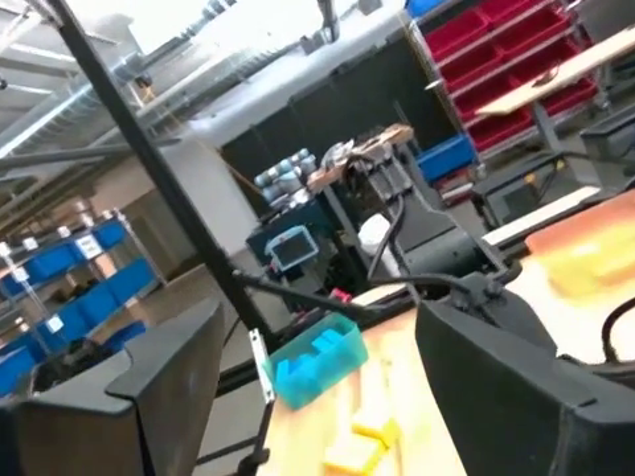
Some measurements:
Ranking the surface at column 126, row 259 and the surface at column 111, row 413 by distance from the camera, which comes out farther?
=> the surface at column 126, row 259
Now determine: the surface at column 539, row 32 or the surface at column 119, row 422, which is farther from the camera?
=> the surface at column 539, row 32
The surface at column 565, row 226 is how far from the surface at column 539, row 32, in cm?
=> 396 centimetres
How far off is the surface at column 565, row 226 from whoever took this picture, in cm?
=> 74 centimetres
For this image, determine the depth of the surface at column 578, row 39. Use cm.
=> 383 centimetres
Could you estimate how far the surface at column 543, row 187 is from the camera, in cm?
=> 235 centimetres
